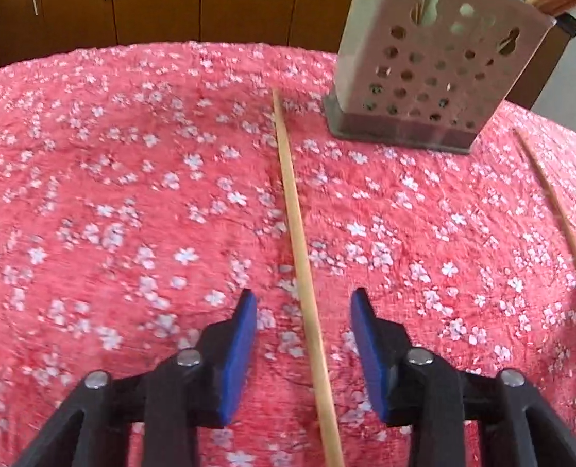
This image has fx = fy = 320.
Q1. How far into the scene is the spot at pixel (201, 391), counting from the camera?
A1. 71 mm

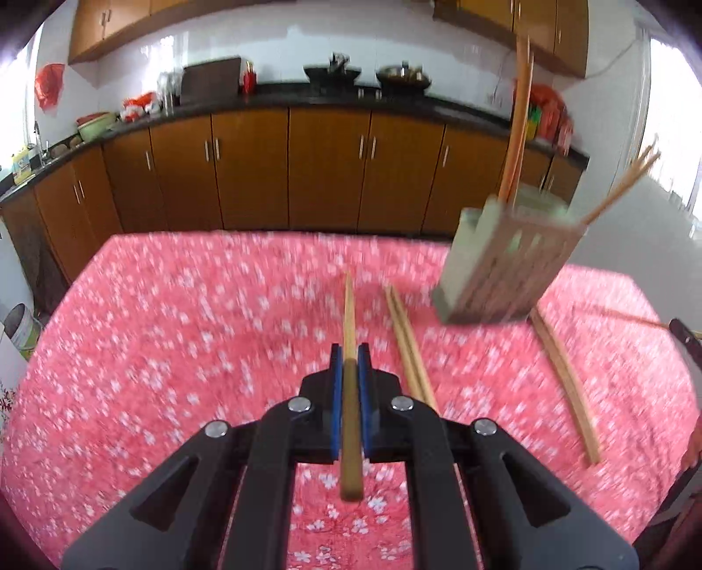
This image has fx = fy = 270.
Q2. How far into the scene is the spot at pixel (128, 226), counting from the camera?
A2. 1269 mm

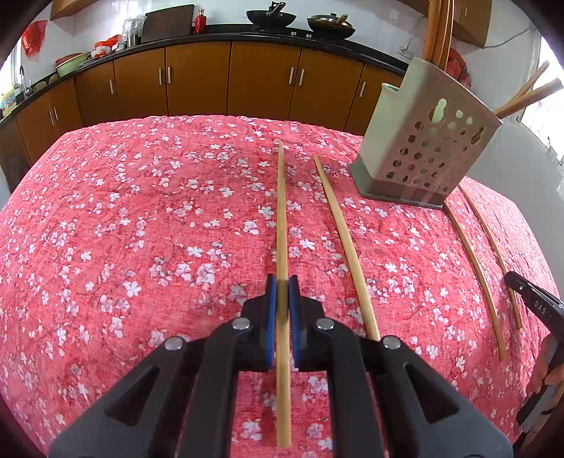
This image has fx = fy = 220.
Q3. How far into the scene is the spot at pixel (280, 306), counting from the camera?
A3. 117 mm

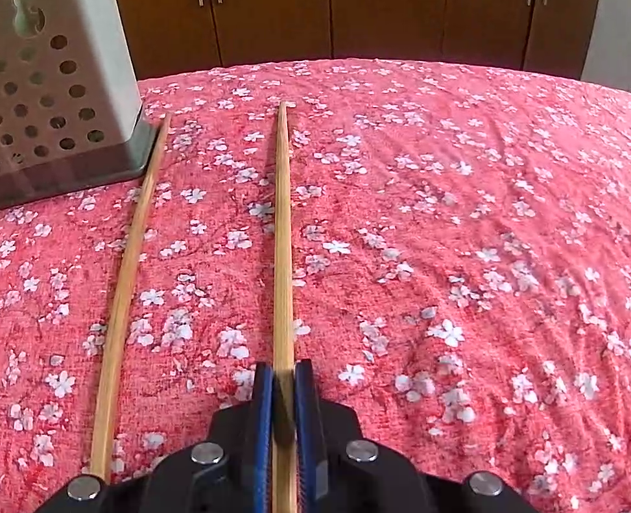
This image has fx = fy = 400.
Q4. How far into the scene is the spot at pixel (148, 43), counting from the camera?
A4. 1106 mm

